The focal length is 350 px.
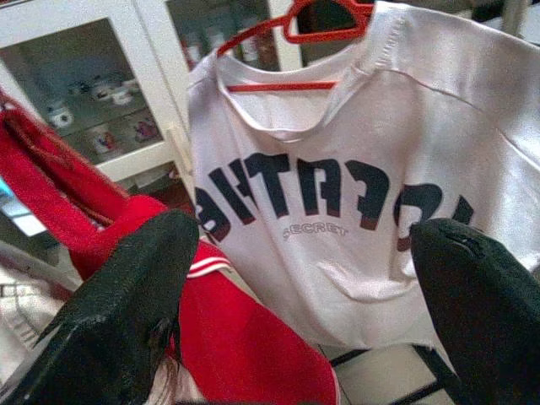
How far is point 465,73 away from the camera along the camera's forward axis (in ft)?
0.86

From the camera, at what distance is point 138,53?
2.548 ft

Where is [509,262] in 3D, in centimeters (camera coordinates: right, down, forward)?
(4.8, 1.2, 7.1)

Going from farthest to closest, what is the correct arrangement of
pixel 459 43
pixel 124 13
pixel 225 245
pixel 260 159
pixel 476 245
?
1. pixel 124 13
2. pixel 225 245
3. pixel 260 159
4. pixel 459 43
5. pixel 476 245

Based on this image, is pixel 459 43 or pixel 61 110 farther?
pixel 61 110

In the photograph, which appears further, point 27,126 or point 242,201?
point 242,201

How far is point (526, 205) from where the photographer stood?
0.892 feet

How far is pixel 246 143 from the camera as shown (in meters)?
0.41

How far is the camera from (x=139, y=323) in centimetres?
6.7

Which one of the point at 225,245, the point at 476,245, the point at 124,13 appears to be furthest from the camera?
the point at 124,13

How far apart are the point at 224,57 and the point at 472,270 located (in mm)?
345

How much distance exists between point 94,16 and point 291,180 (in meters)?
0.61

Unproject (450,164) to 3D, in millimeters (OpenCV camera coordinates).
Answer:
(157, -36, 306)

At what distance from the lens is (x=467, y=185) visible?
304 mm

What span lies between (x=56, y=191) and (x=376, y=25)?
0.28 m

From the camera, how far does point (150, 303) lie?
7.2 cm

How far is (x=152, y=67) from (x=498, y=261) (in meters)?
0.87

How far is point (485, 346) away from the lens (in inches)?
2.82

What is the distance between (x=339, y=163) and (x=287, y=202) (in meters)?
0.10

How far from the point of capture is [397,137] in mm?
322

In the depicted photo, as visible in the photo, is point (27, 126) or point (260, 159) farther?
point (260, 159)

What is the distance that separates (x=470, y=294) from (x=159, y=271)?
6.8cm

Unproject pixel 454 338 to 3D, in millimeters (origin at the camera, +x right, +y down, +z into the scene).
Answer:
(43, 32, 82)
